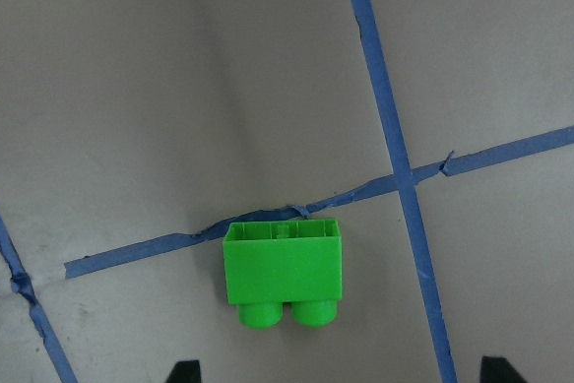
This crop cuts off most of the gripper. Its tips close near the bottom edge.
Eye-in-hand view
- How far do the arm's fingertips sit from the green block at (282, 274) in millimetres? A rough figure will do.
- 90 millimeters
